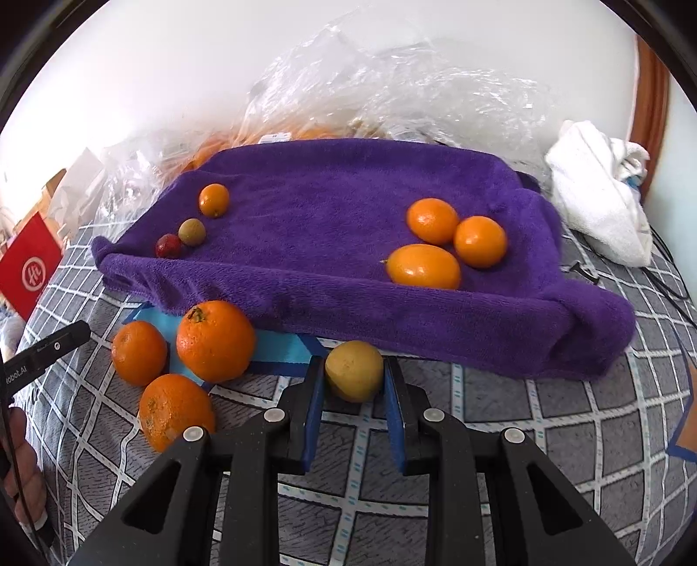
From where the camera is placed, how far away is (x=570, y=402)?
0.100 meters

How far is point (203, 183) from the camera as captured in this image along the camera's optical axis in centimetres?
23.7

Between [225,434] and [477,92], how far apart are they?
15.52 inches

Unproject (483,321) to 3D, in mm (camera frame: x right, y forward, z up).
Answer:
(57, 108, -11)

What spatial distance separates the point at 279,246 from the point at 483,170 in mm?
207

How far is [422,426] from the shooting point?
72 millimetres

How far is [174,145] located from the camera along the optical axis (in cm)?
28.1

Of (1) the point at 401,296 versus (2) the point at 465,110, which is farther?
(2) the point at 465,110

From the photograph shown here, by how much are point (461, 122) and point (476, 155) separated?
0.320 ft

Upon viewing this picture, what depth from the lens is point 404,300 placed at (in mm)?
112

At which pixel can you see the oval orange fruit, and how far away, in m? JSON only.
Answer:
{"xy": [424, 267], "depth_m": 0.131}

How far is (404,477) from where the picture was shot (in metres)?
0.093

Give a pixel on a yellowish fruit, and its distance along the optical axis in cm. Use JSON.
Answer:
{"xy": [354, 370], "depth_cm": 10.5}

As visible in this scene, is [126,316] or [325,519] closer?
[325,519]

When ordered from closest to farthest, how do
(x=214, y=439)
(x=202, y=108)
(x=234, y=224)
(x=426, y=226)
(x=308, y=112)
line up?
1. (x=214, y=439)
2. (x=426, y=226)
3. (x=234, y=224)
4. (x=308, y=112)
5. (x=202, y=108)

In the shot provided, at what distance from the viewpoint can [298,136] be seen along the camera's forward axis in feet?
0.944

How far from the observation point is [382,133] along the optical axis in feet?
0.873

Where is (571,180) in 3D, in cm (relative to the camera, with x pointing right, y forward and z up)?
(22.0, 18.5, 11.8)

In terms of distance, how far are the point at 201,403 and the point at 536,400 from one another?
0.161 metres
